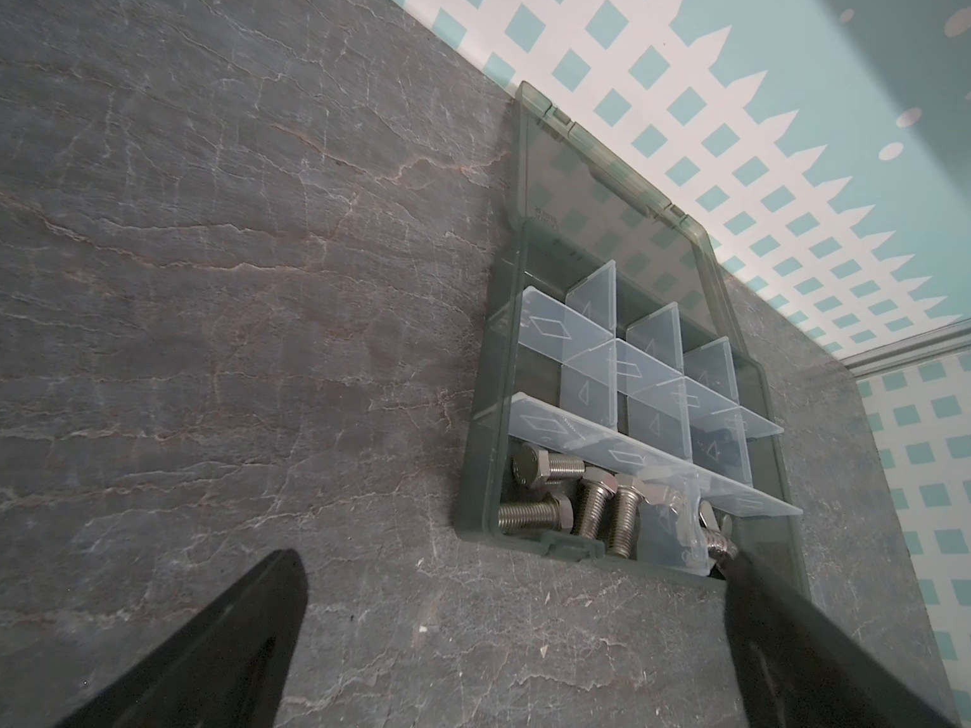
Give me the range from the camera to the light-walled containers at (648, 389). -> 13.3 inches
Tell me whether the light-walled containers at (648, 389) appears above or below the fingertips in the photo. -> above
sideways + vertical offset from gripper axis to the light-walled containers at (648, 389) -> 4.5 inches to the right; 4.0 inches down
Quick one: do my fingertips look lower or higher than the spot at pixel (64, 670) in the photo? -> higher
